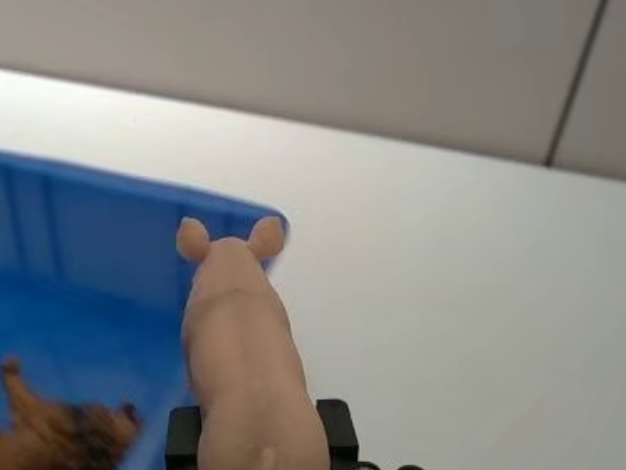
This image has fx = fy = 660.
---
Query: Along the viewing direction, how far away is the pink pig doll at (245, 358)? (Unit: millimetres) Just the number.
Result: 156
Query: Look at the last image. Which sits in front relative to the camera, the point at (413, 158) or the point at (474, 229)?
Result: point at (474, 229)
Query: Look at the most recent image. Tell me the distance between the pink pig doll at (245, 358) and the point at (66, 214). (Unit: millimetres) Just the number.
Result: 208
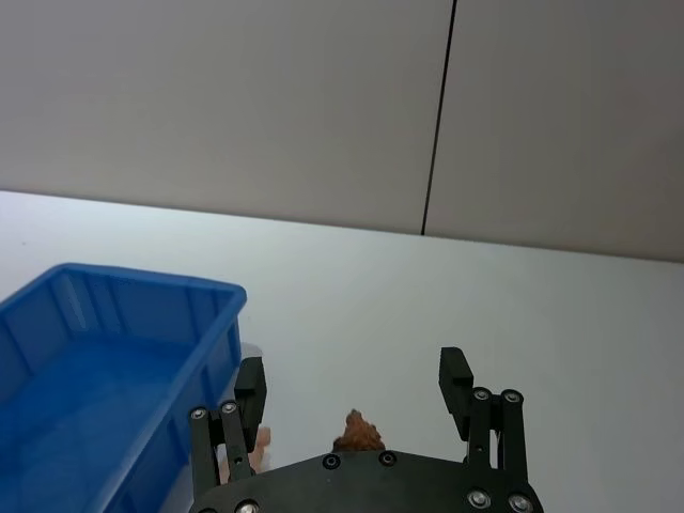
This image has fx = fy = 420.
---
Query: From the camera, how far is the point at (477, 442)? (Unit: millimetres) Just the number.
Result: 135
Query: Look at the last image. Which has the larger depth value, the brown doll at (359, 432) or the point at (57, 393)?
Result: point at (57, 393)
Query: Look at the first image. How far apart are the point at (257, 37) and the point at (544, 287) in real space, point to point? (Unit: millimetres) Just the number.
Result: 303
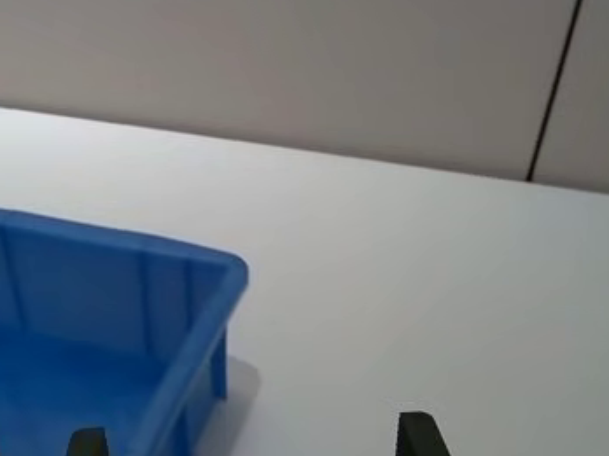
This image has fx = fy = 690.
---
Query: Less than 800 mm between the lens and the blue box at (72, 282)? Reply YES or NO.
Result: YES
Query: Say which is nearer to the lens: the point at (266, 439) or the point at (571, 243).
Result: point at (266, 439)
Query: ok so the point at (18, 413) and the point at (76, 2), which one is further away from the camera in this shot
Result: point at (76, 2)
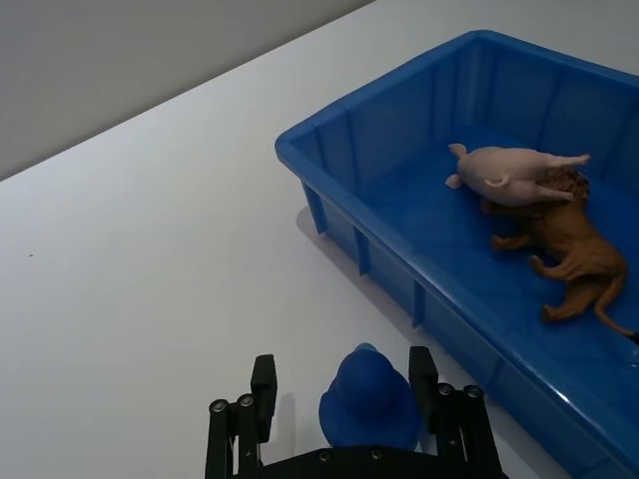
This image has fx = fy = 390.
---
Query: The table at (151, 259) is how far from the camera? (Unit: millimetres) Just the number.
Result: 282
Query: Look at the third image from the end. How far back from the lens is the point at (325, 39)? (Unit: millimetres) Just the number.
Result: 492
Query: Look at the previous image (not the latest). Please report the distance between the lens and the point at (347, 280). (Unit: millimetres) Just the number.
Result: 430
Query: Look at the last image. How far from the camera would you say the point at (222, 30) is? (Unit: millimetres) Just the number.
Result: 438
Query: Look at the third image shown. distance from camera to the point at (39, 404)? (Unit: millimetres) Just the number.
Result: 319
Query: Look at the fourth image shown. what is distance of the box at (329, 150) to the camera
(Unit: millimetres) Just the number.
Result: 246
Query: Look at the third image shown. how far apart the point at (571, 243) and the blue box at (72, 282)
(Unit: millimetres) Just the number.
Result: 328
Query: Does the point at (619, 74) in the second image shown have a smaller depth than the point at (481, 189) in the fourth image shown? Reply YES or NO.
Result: NO
